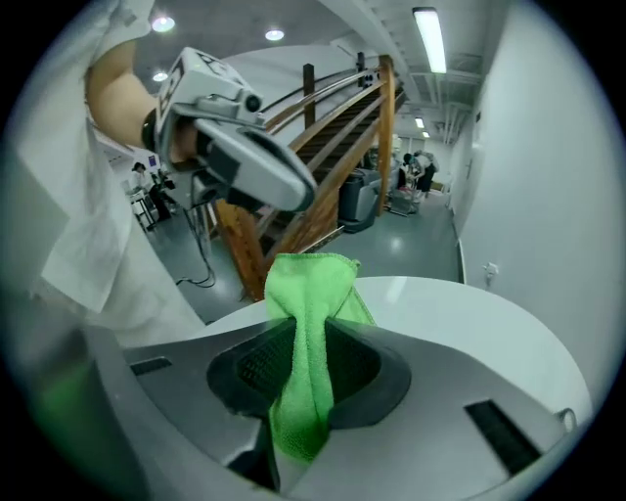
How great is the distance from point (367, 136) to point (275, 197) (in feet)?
6.271

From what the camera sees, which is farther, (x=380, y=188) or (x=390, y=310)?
(x=380, y=188)

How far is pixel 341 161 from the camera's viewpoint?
1.276 metres

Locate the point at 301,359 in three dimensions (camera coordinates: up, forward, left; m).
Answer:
(-0.084, 0.097, 0.009)

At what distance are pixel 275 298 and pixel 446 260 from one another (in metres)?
2.096

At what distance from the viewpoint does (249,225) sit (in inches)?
27.32

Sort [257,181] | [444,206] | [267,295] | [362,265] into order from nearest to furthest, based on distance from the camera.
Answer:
[257,181]
[267,295]
[362,265]
[444,206]

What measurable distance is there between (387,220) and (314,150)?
5.076 ft

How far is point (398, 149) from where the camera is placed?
1.895 m

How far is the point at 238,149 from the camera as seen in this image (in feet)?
0.262

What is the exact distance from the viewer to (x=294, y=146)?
803 millimetres

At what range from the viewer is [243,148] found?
8.1cm

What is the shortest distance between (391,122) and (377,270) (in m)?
1.803

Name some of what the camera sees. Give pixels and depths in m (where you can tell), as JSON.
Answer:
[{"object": "tabletop", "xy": [460, 314]}, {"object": "cloth", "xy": [304, 377], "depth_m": 0.095}]

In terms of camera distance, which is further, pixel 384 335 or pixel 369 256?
pixel 369 256

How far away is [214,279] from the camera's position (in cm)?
123.1

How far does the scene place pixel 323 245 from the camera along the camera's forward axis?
1.585 m

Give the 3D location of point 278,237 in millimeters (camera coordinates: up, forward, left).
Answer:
(105, 1147, 285)
